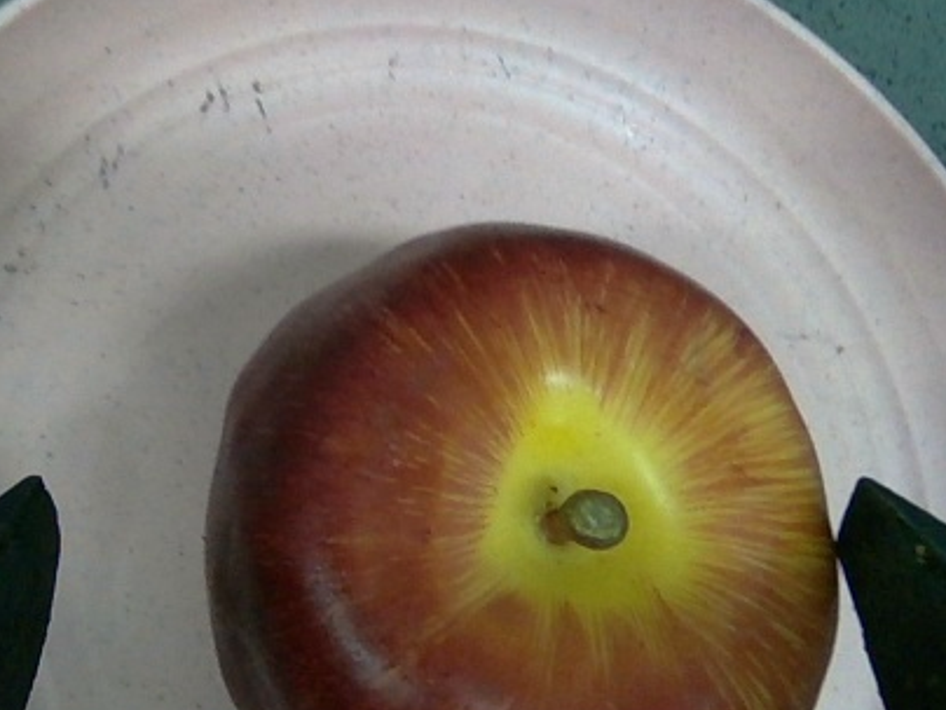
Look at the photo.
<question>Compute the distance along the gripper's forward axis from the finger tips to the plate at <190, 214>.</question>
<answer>7.6 cm or so.</answer>
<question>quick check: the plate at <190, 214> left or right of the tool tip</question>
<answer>Looks like left.</answer>
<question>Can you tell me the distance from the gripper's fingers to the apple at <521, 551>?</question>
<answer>It measures 1.1 cm.</answer>
